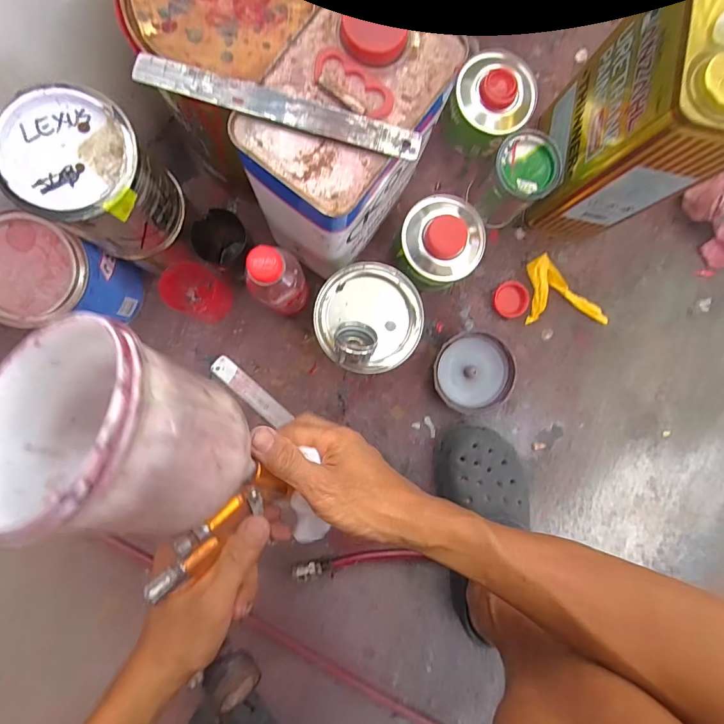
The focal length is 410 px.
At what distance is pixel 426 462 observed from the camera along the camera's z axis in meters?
0.550

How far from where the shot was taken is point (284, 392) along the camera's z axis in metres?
0.535

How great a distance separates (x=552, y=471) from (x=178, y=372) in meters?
0.522

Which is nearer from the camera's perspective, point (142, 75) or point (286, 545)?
point (142, 75)

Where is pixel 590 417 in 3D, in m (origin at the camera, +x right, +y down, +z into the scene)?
(0.316, 0.076, 0.567)

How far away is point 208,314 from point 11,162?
243mm

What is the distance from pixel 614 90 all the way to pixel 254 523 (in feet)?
1.705

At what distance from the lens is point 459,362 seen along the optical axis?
53.2cm

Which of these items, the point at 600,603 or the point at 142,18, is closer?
the point at 600,603

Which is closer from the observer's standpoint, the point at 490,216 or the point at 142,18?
the point at 142,18

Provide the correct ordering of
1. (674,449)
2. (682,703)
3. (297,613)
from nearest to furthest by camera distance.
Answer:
(682,703), (297,613), (674,449)

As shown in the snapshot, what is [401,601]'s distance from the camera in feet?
1.786

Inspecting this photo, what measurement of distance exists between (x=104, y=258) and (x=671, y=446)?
756 mm

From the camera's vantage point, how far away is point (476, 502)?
0.496 m

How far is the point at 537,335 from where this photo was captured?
0.566 meters

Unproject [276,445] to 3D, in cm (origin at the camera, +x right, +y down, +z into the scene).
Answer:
(-6.3, 6.2, 30.4)

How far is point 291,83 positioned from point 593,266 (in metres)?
0.478

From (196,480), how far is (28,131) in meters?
0.303

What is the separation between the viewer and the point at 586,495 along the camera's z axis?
22.25 inches

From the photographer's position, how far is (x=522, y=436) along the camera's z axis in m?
0.560

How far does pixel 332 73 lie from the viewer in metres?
0.296

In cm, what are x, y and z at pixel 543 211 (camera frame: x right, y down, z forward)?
(22.8, -18.9, 51.4)

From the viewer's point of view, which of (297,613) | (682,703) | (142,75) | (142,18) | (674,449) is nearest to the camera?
(682,703)
